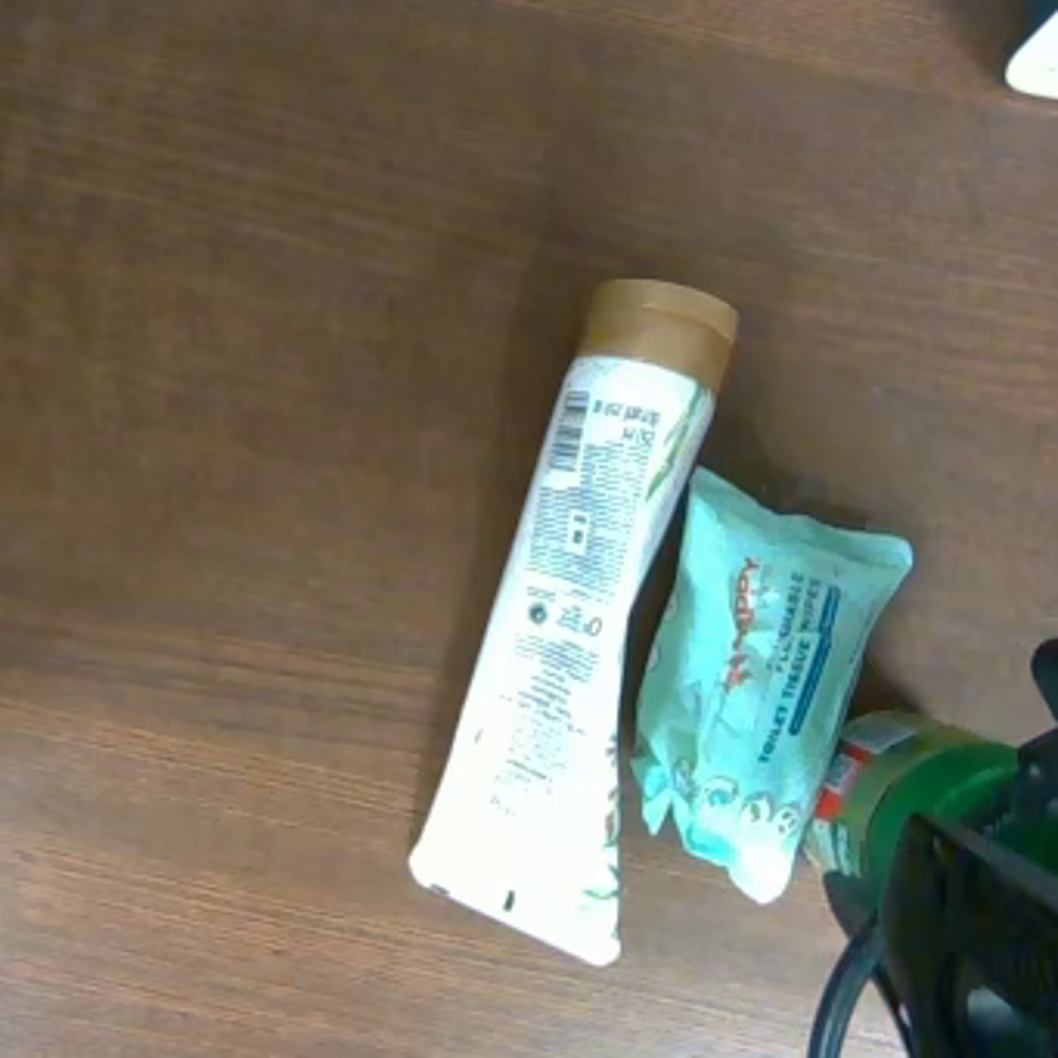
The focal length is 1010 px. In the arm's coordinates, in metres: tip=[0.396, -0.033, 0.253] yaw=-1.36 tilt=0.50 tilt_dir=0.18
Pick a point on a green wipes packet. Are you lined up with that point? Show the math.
Green wipes packet: at (789, 581)
Where the gripper would land: (384, 645)
Error right in the picture ≈ 0.129 m
Error up in the picture ≈ 0.024 m
Picture right, in the arm's axes = (cos(yaw), sin(yaw)) = (cos(-1.36), sin(-1.36)) = (0.209, -0.978)
Picture up, in the arm's axes = (-sin(yaw), cos(yaw)) = (0.978, 0.209)
Move = error right × picture right + error up × picture up = 0.129 × (0.209, -0.978) + 0.024 × (0.978, 0.209) = (0.050, -0.121) m
New position = tip + move = (0.396, -0.033) + (0.050, -0.121) = (0.446, -0.154) m
Distance to move = √(0.050² + (-0.121)²) = 0.131 m
Lined up (within 0.02 m)? 0.131 ≥ 0.02, so no
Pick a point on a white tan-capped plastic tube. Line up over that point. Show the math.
White tan-capped plastic tube: at (513, 854)
Where the gripper would land: (384, 645)
Error right in the picture ≈ 0.042 m
Error up in the picture ≈ -0.065 m
Picture right, in the arm's axes = (cos(yaw), sin(yaw)) = (cos(-1.36), sin(-1.36)) = (0.209, -0.978)
Picture up, in the arm's axes = (-sin(yaw), cos(yaw)) = (0.978, 0.209)
Move = error right × picture right + error up × picture up = 0.042 × (0.209, -0.978) + (-0.065) × (0.978, 0.209) = (-0.055, -0.055) m
New position = tip + move = (0.396, -0.033) + (-0.055, -0.055) = (0.341, -0.088) m
Distance to move = √((-0.055)² + (-0.055)²) = 0.078 m
Lined up before the move (within 0.02 m)? 0.078 ≥ 0.02, so no
